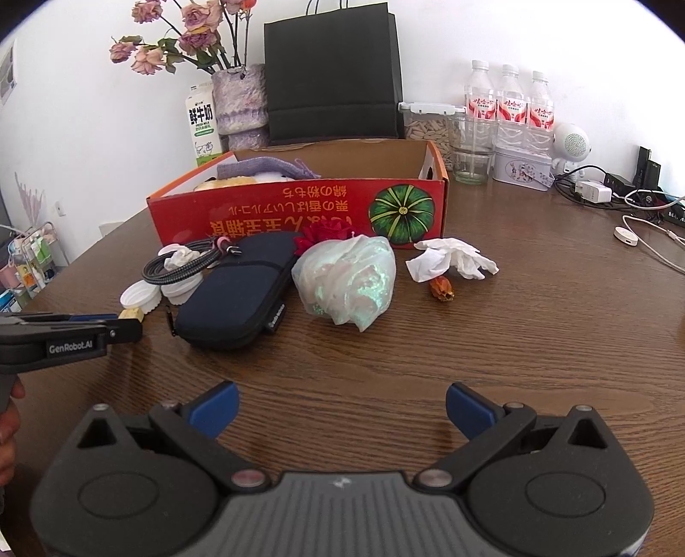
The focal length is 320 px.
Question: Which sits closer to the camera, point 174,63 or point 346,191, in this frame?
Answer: Point 346,191, I think.

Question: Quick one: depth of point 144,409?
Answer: It's roughly 17.0 cm from the lens.

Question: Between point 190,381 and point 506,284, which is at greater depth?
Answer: The farther one is point 506,284.

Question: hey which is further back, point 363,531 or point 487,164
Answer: Looks like point 487,164.

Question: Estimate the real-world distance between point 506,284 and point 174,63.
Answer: Around 73.4 cm, point to point.

